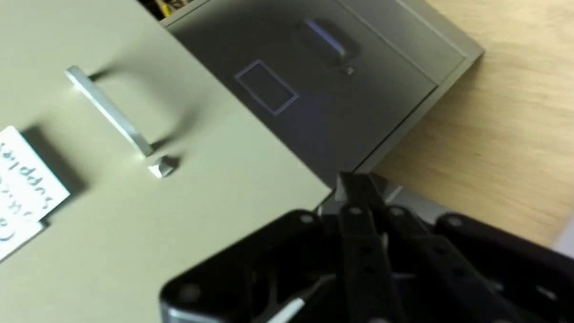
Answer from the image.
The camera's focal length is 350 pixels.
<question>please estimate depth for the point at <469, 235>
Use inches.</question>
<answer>4.4 inches</answer>
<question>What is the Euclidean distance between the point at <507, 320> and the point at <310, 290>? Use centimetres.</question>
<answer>6.2 centimetres</answer>
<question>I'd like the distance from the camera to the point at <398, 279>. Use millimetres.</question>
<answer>95 millimetres</answer>
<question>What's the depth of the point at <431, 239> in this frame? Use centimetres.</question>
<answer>10.3 centimetres</answer>
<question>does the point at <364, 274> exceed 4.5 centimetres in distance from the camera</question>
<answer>yes</answer>
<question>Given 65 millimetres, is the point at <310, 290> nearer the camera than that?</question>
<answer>no</answer>
